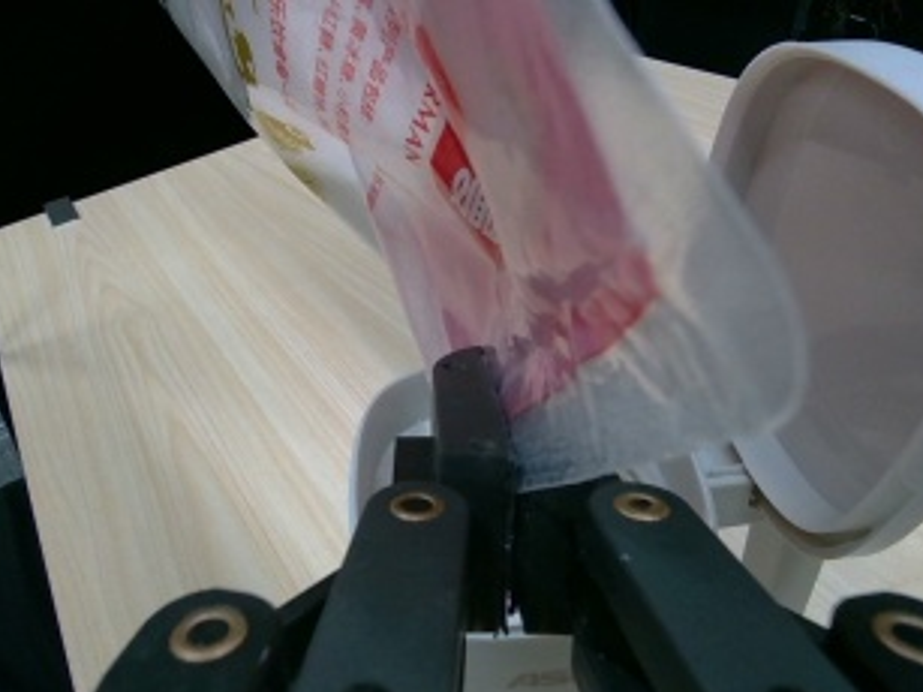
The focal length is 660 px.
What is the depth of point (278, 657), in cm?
5.8
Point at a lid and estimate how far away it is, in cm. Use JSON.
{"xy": [900, 176], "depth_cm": 9.5}
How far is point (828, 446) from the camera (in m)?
0.118
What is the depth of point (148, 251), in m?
0.451
